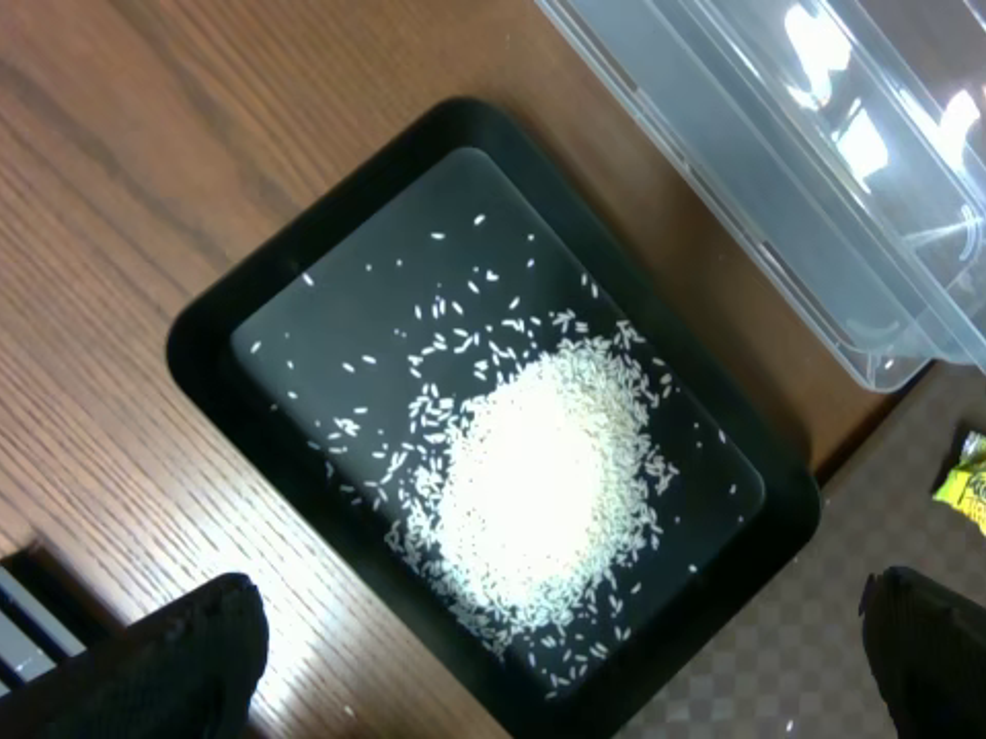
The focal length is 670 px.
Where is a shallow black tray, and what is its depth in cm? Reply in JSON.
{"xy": [319, 296], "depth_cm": 32.6}
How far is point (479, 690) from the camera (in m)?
0.323
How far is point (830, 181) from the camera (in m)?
0.266
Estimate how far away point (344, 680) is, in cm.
32.7
